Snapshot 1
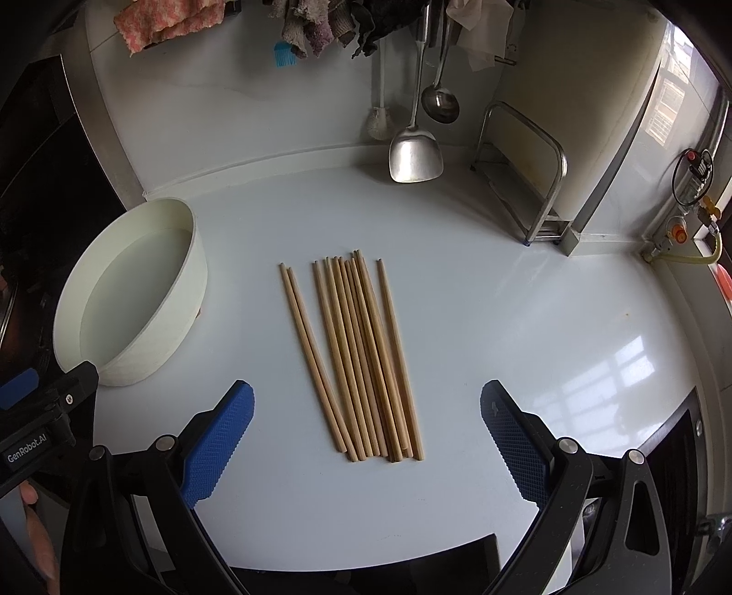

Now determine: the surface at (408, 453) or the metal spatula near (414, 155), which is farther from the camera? The metal spatula near (414, 155).
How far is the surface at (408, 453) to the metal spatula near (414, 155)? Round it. 41 centimetres.
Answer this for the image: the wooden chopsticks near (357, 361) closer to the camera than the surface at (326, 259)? Yes.
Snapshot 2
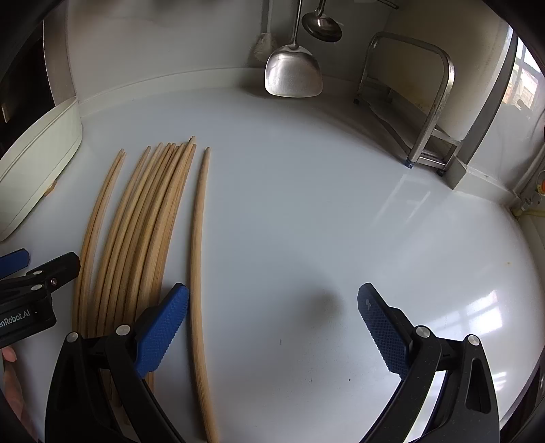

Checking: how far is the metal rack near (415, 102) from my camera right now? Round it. 21 centimetres.
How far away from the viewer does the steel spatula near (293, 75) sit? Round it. 26 centimetres.
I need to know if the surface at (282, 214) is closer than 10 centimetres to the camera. No.
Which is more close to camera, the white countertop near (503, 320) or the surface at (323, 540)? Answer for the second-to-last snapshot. The surface at (323, 540).
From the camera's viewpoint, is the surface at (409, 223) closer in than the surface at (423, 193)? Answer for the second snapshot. Yes.
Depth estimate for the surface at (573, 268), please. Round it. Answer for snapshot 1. 36 centimetres.
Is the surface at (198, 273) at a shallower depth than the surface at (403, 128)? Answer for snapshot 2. Yes.
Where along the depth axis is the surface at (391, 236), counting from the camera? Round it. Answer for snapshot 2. 15 centimetres.
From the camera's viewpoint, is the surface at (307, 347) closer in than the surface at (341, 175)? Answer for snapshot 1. Yes.
